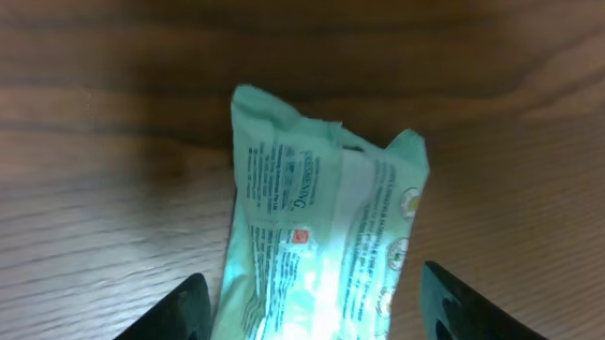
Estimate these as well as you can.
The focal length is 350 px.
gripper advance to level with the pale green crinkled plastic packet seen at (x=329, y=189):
3.7 cm.
